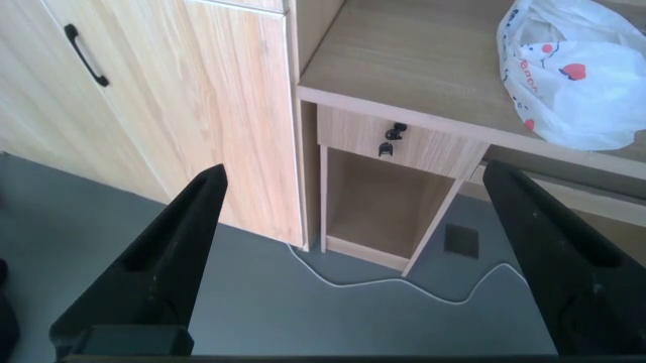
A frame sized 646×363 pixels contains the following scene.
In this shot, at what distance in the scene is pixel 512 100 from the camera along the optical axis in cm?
51.7

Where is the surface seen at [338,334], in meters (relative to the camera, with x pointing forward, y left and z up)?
(0.946, -0.043, -0.412)

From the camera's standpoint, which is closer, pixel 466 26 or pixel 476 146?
pixel 476 146

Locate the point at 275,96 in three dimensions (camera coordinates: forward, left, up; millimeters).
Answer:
(560, 82, 160)

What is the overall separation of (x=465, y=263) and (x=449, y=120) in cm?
73.0

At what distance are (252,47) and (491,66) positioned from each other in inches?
15.79

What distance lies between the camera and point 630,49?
0.386m

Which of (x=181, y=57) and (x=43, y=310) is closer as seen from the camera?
(x=181, y=57)

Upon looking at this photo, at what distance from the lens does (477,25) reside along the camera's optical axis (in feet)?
2.084

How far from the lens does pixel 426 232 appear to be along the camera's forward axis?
805mm

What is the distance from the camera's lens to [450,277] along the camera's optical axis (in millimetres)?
1049

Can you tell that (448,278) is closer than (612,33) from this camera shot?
No

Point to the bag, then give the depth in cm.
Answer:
[579,70], 40.4 cm

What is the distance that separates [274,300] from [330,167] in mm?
481

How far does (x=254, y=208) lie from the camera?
2.934 ft

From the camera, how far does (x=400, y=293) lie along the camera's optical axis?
1.017 meters

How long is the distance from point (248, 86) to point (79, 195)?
3.302 ft

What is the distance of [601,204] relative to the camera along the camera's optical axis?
0.556m
